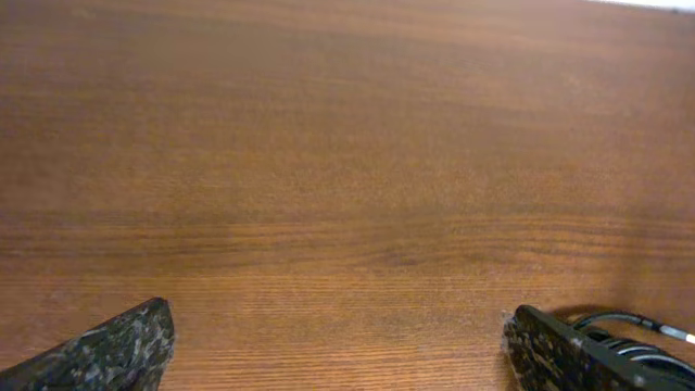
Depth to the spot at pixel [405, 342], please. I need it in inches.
8.9 inches
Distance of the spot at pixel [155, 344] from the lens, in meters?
0.086 meters
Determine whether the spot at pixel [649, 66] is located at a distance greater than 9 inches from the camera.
Yep
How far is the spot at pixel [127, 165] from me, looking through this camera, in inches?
10.4 inches
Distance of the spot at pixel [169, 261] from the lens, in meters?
0.232 meters
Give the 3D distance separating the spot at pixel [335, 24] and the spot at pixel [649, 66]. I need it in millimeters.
415 millimeters
